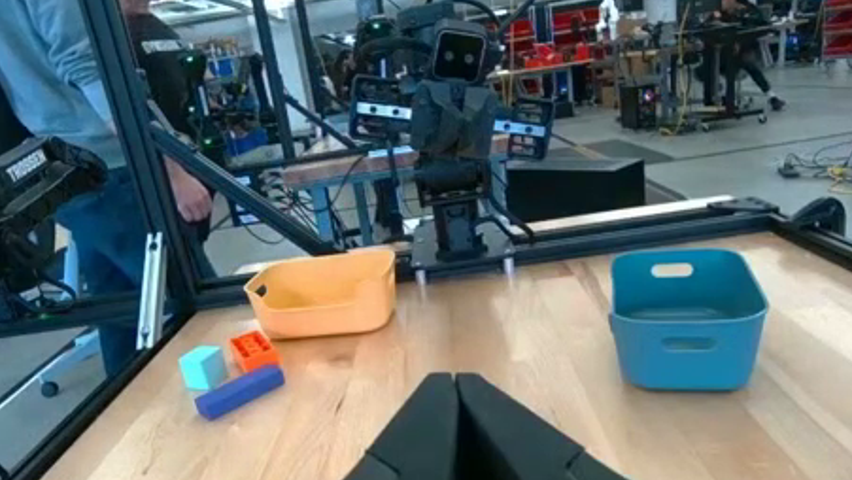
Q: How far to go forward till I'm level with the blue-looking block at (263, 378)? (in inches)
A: 14.9 in
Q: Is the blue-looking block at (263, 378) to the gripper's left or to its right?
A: left
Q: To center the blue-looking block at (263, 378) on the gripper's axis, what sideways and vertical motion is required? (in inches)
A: left: 5.2 in, down: 7.9 in
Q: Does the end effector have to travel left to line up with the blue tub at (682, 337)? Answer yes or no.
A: no
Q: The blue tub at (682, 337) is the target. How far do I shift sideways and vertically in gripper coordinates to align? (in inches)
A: right: 7.0 in, down: 4.5 in
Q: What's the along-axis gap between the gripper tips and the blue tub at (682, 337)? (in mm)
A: 279 mm
